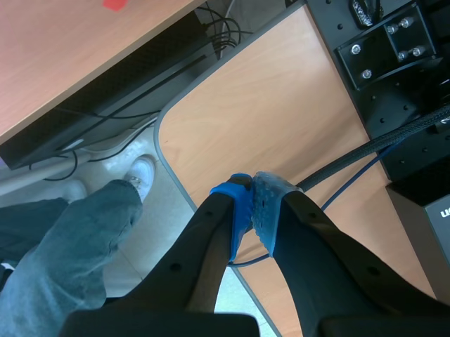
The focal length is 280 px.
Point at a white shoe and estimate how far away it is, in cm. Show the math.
Pixel: (139, 175)
Edge pixels: (134, 187), (152, 160)
Span in the image = √((152 − 134)² + (187 − 160)²) = 32 px
True span ≈ 12.7 cm
Depth = focal length × true span / span in the image = 280 × 12.7 / 32 = 111.1 cm
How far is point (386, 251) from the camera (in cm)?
39.6
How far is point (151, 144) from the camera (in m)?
1.114
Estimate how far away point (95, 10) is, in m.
0.330
